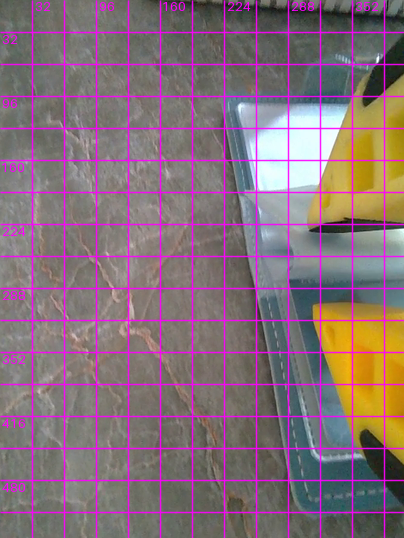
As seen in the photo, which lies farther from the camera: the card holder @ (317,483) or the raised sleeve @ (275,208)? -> the raised sleeve
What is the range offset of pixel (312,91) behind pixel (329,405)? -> 7.2 cm
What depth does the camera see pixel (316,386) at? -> 9.7 cm
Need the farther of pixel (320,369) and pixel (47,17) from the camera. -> pixel (47,17)
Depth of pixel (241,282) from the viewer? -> 11.6 cm
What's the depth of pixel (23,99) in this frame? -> 15.7 cm
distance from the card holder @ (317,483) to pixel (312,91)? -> 16.6 cm
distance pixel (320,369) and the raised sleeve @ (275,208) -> 5.9 cm
